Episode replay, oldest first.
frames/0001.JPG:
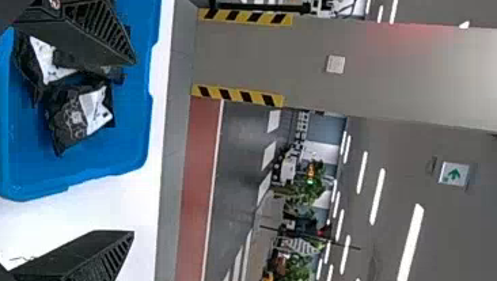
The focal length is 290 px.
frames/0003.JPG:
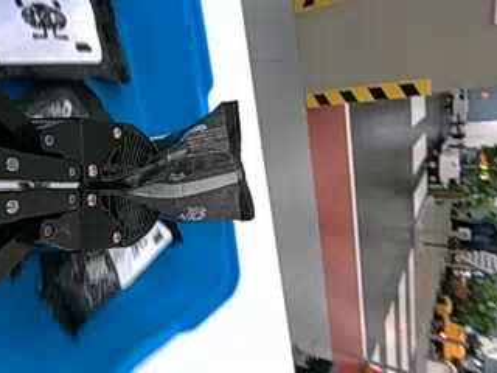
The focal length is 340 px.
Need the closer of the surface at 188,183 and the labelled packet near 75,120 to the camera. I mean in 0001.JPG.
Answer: labelled packet near 75,120
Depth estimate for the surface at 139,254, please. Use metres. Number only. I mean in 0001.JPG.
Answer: 0.65
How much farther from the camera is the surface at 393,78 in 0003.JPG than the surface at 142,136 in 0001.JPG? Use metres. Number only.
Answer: 1.51
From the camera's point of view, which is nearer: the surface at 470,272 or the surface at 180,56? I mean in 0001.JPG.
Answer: surface at 180,56
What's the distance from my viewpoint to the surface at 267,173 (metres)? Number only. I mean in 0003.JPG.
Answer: 1.98
